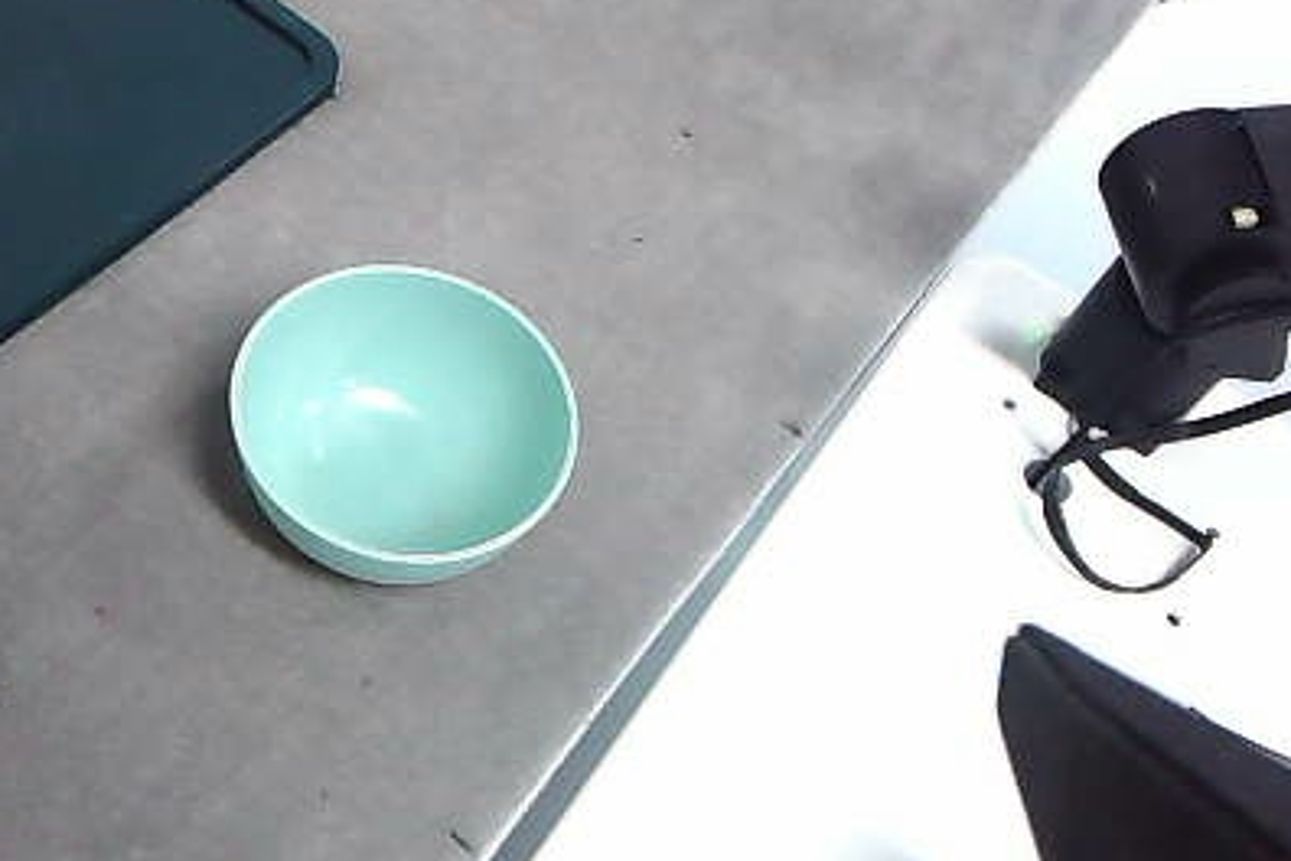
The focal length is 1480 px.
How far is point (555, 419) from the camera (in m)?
0.534
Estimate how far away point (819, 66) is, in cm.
73.8
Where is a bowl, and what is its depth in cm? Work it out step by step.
Pixel: (402, 406)
Edge pixels: (233, 423), (575, 423)
Apparent size = 575 - 233 = 342 px
Physical size ~ 12.2 cm
Depth = focal length * physical size / apparent size = 1480 * 12.2 / 342 = 52.8 cm
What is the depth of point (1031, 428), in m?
0.618
